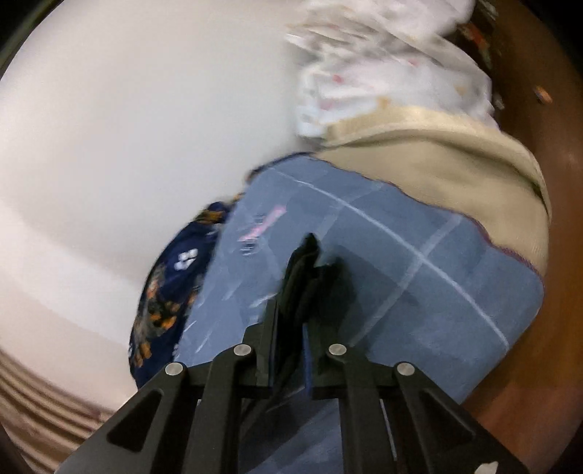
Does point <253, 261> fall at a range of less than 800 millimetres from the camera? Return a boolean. True
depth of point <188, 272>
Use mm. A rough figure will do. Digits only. 557
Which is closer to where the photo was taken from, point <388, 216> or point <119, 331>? point <388, 216>
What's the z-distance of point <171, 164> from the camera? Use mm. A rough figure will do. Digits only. 559
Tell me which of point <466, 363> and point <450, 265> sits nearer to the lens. point <466, 363>
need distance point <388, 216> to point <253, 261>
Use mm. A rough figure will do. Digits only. 239
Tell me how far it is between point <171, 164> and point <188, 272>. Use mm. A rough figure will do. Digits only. 320
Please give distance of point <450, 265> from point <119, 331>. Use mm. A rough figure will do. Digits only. 1032
